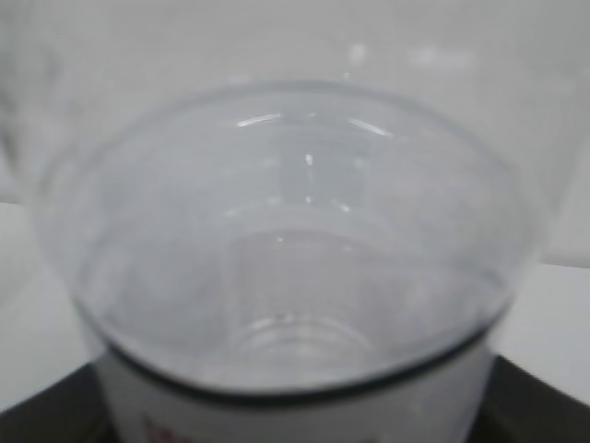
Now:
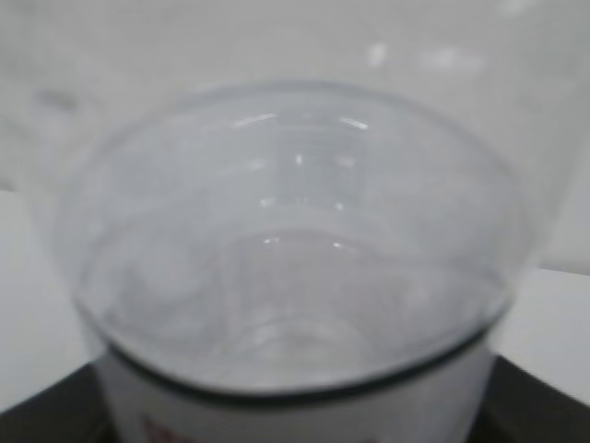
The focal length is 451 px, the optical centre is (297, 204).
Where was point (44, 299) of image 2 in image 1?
[146, 298]
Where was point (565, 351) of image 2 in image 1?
[576, 334]
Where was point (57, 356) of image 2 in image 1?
[161, 340]
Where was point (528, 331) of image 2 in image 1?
[544, 320]
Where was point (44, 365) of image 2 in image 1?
[153, 346]
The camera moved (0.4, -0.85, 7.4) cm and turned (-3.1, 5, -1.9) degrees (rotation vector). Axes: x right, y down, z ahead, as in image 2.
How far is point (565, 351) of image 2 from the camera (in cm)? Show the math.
In image 1: (576, 334)
Lens distortion: small
Without the rotation = (576, 334) rotated by (3.1, -5, 1.9) degrees = (517, 310)
Disparity in x = 517 - 565 = -48 px
Pixels from centre = 517 - 297 = 220 px
Depth = (focal length * move right - pixels from centre * move ahead) / disparity = (451 * 0.4 - 220 * 7.4) / (-48) = (180.4 - 1628) / (-48) = -1447.6 / (-48) = 30.2 cm
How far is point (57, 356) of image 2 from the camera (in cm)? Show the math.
In image 1: (161, 340)
Lens distortion: small
Without the rotation = (161, 340) rotated by (3.1, -5, 1.9) degrees = (115, 312)
Disparity in x = 115 - 57 = 58 px
Pixels from centre = 115 - 297 = -182 px
Depth = (focal length * move right - pixels from centre * move ahead) / disparity = (451 * 0.4 - (-182) * 7.4) / 58 = (180.4 - (-1346.8)) / 58 = 1527.2 / 58 = 26.3 cm
